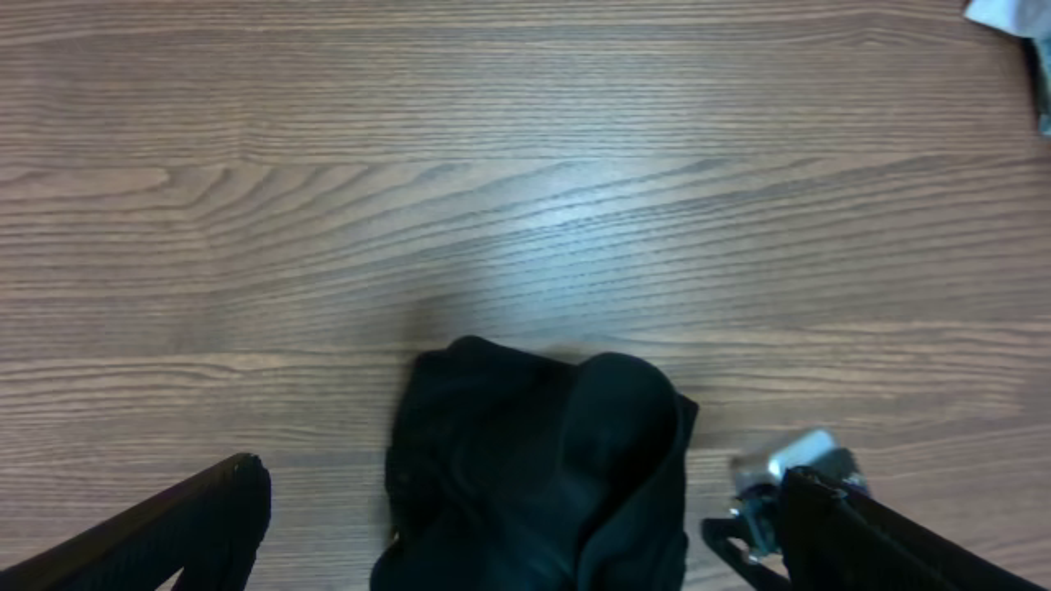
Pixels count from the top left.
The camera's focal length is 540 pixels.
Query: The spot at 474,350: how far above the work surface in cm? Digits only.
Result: 1.5
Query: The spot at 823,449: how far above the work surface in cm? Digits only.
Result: 16.4
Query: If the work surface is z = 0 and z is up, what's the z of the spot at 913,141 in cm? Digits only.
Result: 0.0
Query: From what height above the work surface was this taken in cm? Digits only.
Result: 36.4
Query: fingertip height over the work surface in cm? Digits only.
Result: 27.0
